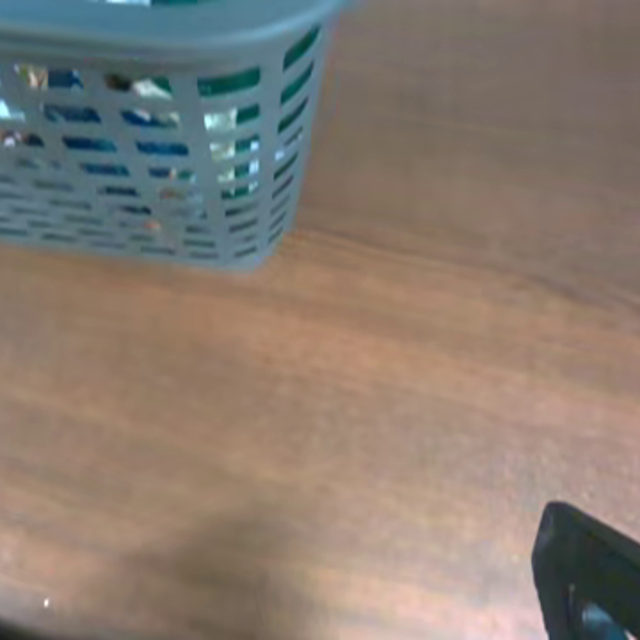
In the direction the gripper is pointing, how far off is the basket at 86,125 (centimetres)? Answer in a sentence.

The forward offset of the basket at 86,125 from the gripper's fingertips along the tool axis is 19.8 centimetres.

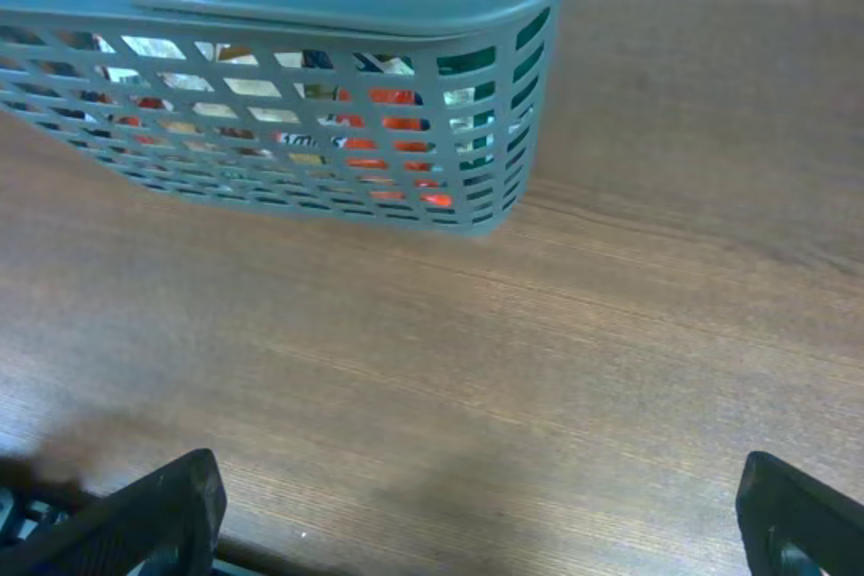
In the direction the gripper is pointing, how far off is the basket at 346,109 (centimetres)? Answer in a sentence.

The forward offset of the basket at 346,109 from the gripper's fingertips along the tool axis is 19.8 centimetres.

